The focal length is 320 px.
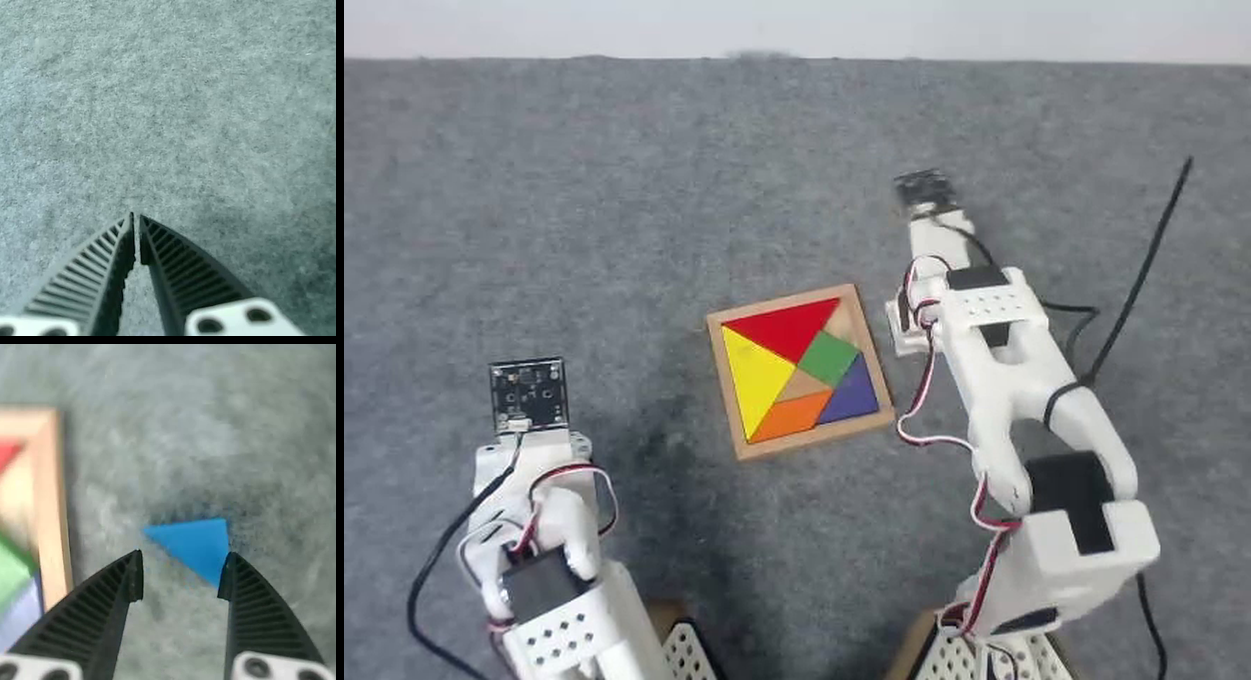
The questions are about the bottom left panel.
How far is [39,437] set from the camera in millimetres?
120

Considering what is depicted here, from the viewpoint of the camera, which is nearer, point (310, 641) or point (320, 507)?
point (310, 641)

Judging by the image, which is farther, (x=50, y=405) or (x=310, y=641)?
(x=50, y=405)

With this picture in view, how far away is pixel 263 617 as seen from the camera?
0.092 m

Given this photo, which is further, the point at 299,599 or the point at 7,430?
the point at 299,599

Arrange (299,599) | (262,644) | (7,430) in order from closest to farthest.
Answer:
(262,644) → (7,430) → (299,599)

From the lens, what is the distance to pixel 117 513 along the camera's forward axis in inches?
5.29

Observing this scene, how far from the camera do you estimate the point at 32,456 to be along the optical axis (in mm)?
121

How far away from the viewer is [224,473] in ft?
0.435

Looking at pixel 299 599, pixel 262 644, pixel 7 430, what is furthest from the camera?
pixel 299 599

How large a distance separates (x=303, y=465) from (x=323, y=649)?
0.269ft

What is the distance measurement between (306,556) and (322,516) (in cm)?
1.8

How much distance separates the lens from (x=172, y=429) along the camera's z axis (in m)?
0.130

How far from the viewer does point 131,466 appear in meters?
0.132

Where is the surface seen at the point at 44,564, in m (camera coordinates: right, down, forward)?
(-0.050, 0.021, 0.128)

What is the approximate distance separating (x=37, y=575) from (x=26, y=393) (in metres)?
0.074

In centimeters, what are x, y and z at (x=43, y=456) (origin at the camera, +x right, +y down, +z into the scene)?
(-4.8, -2.1, 12.1)

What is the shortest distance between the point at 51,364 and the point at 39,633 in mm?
101

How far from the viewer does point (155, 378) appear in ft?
0.418

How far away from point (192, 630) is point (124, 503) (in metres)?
0.064

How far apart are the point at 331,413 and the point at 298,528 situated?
0.156 feet

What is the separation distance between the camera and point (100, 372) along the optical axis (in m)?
0.127

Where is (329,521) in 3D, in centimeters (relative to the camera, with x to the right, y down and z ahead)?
(6.7, 0.4, 13.5)
